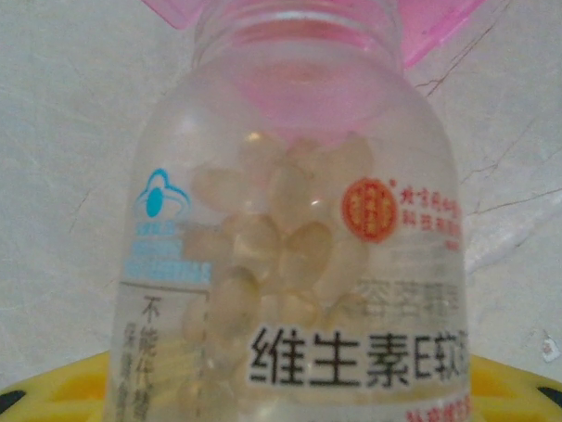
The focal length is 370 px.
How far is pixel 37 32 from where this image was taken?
0.10m

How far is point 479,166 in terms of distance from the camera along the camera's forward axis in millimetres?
105

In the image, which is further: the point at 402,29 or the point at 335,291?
the point at 402,29

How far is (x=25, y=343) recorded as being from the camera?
129 mm

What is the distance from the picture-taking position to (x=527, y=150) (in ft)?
0.34

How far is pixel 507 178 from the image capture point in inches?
4.13

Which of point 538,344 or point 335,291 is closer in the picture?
point 335,291

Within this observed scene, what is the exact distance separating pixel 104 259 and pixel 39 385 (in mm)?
60

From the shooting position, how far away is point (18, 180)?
4.52 inches

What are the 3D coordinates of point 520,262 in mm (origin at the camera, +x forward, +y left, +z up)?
(110, -73, -15)

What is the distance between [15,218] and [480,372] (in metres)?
0.14

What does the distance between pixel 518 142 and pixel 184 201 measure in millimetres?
95

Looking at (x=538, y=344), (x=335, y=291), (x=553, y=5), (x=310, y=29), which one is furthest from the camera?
(x=538, y=344)

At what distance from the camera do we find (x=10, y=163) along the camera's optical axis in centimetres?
11.4

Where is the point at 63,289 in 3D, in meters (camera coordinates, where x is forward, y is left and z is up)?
(0.123, 0.075, -0.027)

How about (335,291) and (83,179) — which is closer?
(335,291)

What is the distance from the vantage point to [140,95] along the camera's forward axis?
0.11 meters

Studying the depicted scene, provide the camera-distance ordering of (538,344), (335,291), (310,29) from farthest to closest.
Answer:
(538,344)
(310,29)
(335,291)

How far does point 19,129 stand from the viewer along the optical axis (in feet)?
0.36

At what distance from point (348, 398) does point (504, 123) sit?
0.09 meters

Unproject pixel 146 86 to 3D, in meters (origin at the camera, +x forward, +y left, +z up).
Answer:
(0.105, 0.039, 0.036)

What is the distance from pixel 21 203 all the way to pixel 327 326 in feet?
0.38
